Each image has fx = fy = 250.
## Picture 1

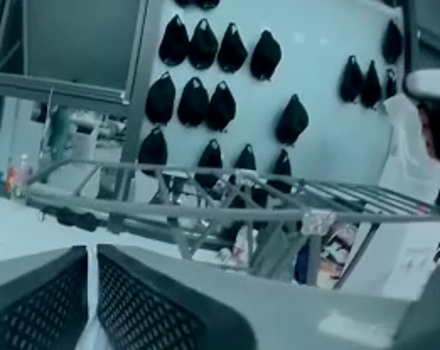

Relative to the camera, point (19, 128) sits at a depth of 1.24 meters.
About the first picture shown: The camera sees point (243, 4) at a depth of 1.31 meters.
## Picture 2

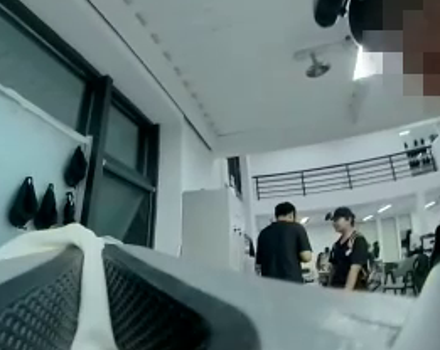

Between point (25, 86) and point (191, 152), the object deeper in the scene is point (191, 152).
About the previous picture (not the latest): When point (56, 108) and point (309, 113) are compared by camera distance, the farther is point (309, 113).
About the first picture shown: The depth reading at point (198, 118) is 1.33 meters.
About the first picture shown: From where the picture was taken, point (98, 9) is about 1.16 meters away.
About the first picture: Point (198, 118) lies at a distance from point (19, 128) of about 1.13 meters.
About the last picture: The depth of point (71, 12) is 1.14 meters.
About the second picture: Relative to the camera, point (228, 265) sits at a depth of 2.16 meters.
